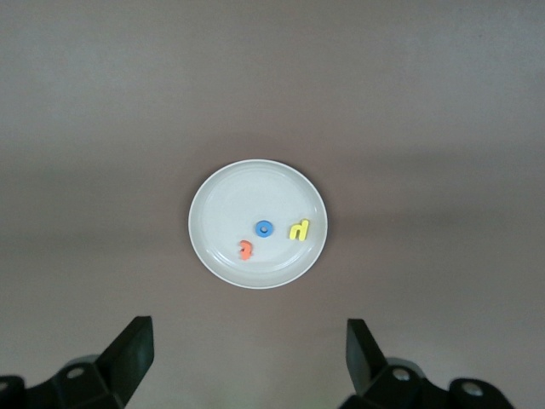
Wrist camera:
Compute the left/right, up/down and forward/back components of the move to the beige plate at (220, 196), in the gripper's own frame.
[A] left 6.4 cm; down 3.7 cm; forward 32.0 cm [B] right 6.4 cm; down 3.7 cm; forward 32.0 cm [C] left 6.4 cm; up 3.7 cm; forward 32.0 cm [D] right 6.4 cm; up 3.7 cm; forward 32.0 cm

[C] left 6.4 cm; up 3.7 cm; forward 32.0 cm

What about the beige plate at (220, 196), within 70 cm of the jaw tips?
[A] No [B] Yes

[B] Yes

